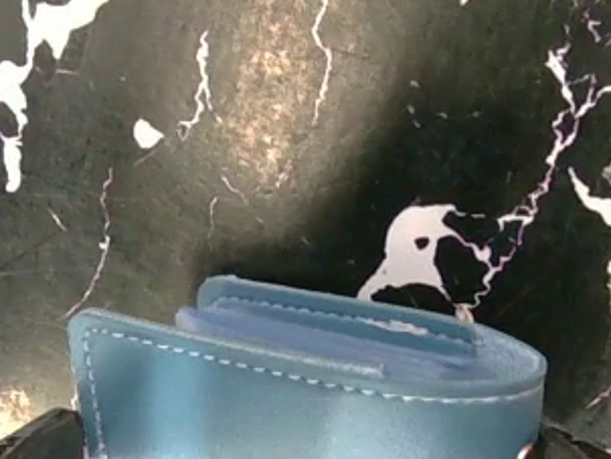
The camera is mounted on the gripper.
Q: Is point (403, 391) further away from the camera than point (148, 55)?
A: Nope
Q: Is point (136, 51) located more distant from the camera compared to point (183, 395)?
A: Yep
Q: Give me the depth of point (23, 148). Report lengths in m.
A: It's roughly 0.166 metres from the lens.
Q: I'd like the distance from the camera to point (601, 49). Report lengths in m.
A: Its depth is about 0.128 metres.
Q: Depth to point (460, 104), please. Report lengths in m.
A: It's roughly 0.137 metres from the lens.
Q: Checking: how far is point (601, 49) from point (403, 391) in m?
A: roughly 0.062 metres
